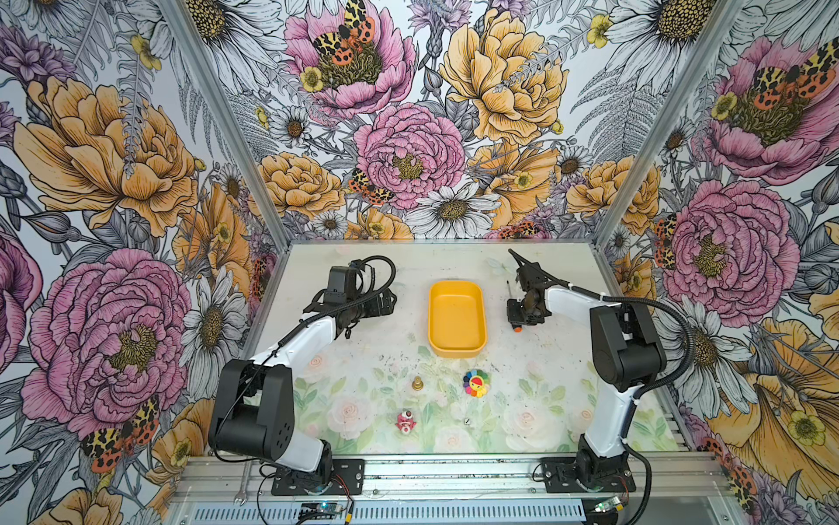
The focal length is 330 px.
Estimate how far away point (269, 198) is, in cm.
111.9
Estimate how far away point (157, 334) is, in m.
0.693
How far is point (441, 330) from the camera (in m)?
0.998
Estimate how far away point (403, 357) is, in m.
0.944
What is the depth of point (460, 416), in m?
0.844
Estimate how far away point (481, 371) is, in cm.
90.1
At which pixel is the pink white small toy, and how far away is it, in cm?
(405, 422), 78.8 cm
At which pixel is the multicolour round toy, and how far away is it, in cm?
(476, 383), 88.5 cm
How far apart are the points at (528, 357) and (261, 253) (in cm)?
92.8
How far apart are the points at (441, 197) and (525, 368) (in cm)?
60.7
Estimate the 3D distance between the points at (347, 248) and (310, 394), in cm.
54.2
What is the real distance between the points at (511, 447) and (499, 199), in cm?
75.2
